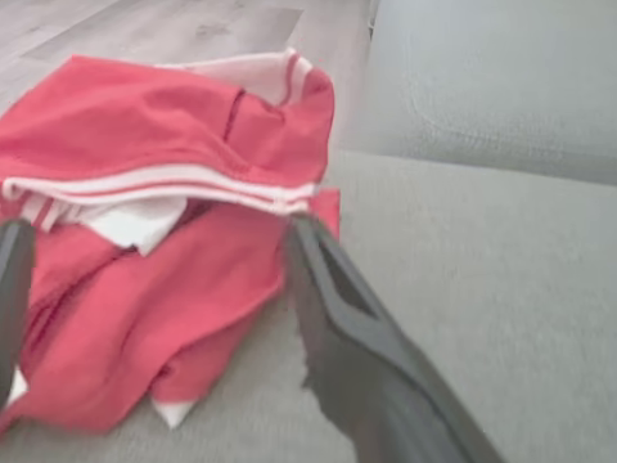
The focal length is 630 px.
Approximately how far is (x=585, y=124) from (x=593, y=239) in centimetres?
30.0

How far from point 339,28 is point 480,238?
199.2 centimetres

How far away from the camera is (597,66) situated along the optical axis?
0.786 metres

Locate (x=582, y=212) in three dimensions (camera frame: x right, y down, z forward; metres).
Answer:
(0.174, -0.014, 0.458)

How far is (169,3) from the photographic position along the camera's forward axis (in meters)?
2.396

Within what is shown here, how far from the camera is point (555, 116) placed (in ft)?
2.270

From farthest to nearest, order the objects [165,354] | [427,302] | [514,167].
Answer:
[514,167] > [427,302] > [165,354]

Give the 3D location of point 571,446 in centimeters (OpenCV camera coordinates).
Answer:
(10.0, 8.4, 28.1)

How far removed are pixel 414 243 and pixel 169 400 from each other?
188mm

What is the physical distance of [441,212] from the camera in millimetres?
432

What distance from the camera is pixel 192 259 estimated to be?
0.937 ft

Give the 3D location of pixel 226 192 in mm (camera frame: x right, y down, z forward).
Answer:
(-37, -18, 289)

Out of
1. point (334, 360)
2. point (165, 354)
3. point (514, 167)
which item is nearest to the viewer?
point (334, 360)

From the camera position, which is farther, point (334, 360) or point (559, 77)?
point (559, 77)

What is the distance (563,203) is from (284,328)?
24.2cm

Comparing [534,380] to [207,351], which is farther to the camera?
[534,380]

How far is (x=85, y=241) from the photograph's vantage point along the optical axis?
26.8cm

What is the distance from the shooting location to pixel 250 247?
30.7 centimetres

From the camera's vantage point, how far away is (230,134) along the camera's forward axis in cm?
31.3

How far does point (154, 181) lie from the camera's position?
282 mm

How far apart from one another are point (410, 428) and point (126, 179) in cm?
23.4

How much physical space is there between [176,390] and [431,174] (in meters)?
0.295

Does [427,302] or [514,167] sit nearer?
[427,302]
